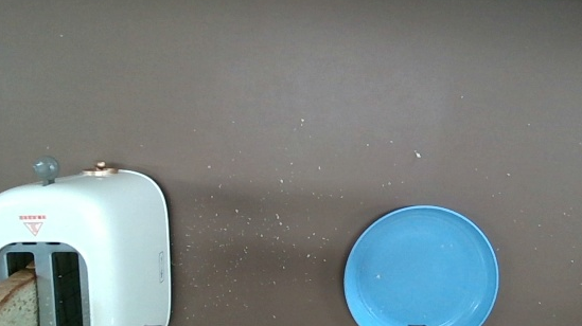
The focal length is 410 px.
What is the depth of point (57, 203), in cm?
37.1
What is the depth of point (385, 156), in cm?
53.0
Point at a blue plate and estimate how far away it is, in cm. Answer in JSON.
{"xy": [421, 267], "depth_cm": 54.0}
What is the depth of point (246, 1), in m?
0.51
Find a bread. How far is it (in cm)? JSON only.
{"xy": [4, 317], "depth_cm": 34.2}
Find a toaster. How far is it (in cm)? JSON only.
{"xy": [91, 228], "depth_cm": 37.3}
